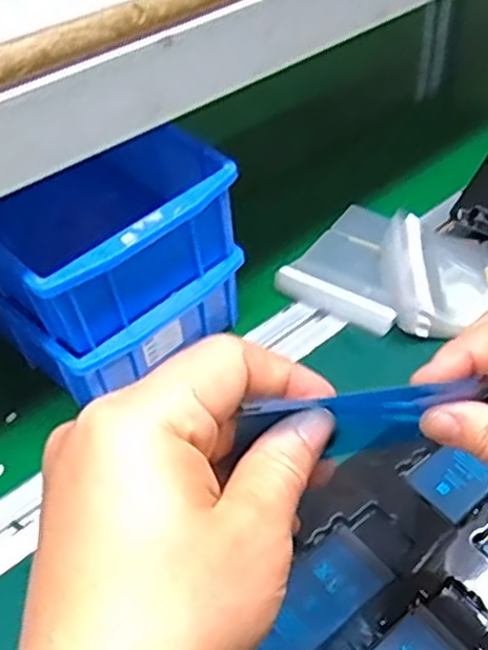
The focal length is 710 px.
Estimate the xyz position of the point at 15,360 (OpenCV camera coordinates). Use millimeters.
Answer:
(-145, 28, 502)

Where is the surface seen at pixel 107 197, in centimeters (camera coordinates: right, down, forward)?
(-8.4, -7.9, 50.8)

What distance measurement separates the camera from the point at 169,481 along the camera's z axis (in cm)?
17.3

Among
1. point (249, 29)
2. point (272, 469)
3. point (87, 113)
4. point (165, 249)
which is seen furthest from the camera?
point (165, 249)

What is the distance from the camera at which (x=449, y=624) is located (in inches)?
13.75

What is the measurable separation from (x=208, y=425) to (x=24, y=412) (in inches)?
12.34

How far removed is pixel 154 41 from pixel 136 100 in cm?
2.6

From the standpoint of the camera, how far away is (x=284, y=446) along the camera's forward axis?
21.4 cm

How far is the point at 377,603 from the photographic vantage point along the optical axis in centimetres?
35.9

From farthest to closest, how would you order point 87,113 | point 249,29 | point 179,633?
point 249,29 > point 87,113 > point 179,633

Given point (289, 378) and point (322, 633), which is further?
point (322, 633)

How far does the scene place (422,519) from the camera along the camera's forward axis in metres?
0.391

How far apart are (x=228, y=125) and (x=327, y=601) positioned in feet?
3.010

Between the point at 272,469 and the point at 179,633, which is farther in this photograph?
the point at 272,469

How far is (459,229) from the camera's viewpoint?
21.44 inches

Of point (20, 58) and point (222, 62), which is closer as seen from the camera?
point (20, 58)

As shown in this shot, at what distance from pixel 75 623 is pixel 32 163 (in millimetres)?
225

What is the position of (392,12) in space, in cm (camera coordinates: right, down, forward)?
(9.0, -17.8, 43.4)

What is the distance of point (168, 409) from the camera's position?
0.185 metres

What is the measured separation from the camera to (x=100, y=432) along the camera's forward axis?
0.179 meters

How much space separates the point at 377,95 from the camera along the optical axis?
1085 millimetres

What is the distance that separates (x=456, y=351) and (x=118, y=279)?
0.717ft

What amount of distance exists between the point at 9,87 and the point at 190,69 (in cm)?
8.8
